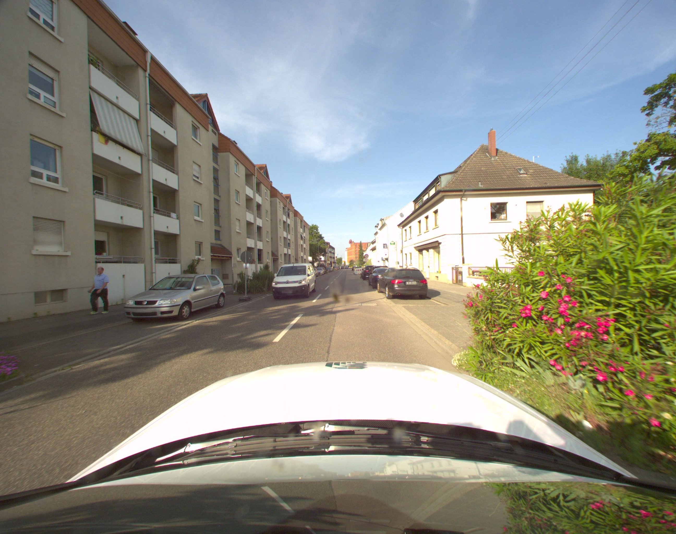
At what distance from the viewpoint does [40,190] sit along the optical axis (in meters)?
8.75

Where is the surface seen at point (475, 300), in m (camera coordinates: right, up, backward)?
(1.73, -0.45, -3.30)

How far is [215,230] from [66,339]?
690 inches

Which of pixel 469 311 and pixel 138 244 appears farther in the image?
pixel 138 244

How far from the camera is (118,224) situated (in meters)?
11.7

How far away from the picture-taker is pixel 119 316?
893cm

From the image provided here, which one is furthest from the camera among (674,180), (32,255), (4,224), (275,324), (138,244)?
(138,244)

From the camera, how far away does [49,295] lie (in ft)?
29.6

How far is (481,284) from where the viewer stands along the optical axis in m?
3.32

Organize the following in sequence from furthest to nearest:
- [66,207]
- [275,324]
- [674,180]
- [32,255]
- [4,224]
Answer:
[66,207] > [32,255] > [4,224] > [275,324] > [674,180]

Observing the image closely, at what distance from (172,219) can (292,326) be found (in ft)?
47.9

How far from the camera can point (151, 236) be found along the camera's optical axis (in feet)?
44.3

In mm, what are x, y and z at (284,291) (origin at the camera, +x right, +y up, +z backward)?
(-2918, -1288, -12681)

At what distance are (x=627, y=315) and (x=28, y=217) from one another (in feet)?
47.8

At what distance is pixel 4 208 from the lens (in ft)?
25.6

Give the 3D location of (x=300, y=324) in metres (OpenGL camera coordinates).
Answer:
(-1.14, -1.57, -6.80)

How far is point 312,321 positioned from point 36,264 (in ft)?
32.0

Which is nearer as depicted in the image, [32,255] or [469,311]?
[469,311]

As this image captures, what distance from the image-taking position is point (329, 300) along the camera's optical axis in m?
11.3

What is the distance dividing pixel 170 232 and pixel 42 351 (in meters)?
11.4

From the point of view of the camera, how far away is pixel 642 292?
2328 mm

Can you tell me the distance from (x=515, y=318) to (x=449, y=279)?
1714 centimetres
